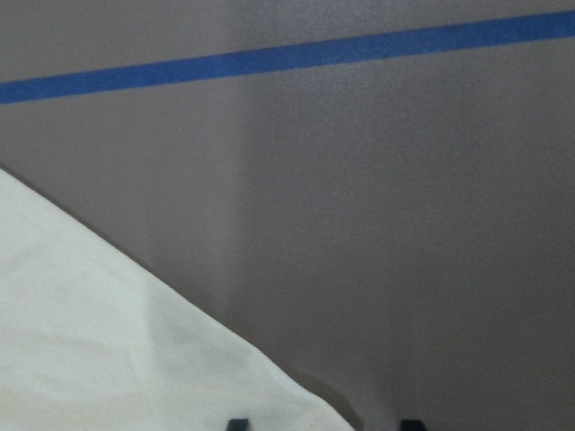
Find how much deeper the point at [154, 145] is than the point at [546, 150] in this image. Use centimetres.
2.3
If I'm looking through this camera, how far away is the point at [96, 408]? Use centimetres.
17.2
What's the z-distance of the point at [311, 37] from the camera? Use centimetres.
17.1
